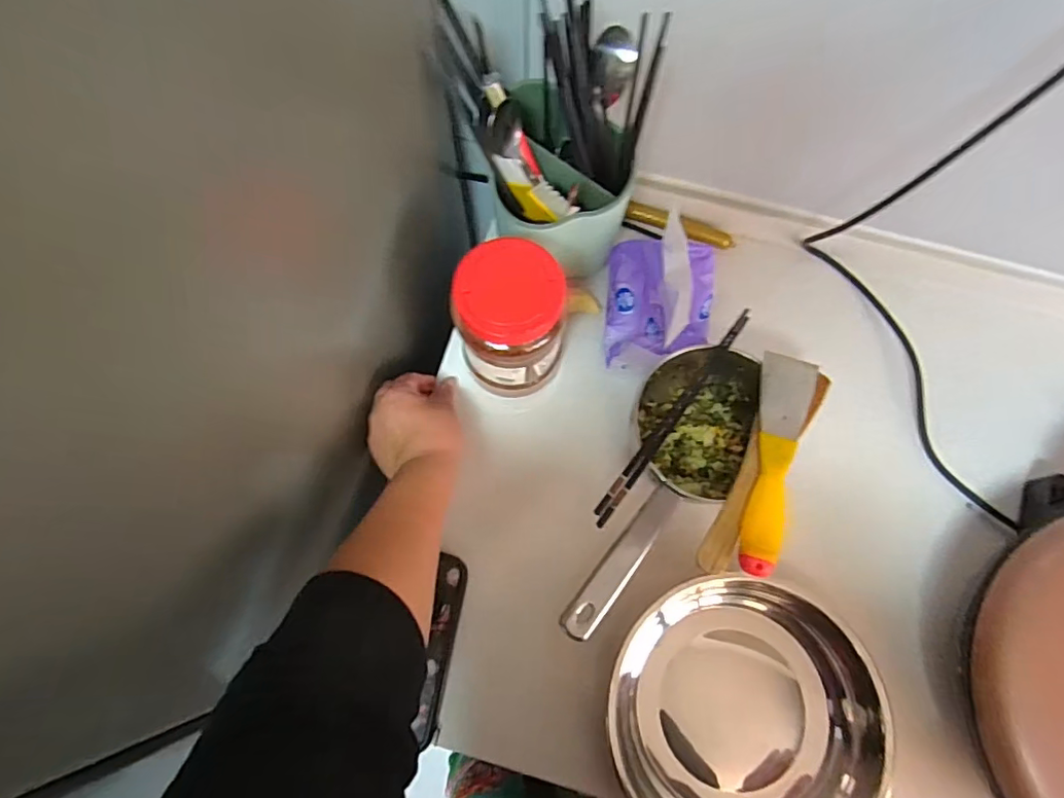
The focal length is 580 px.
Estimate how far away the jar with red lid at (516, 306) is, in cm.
52.5
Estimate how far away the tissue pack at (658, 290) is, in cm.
57.4
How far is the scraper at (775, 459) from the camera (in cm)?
48.9
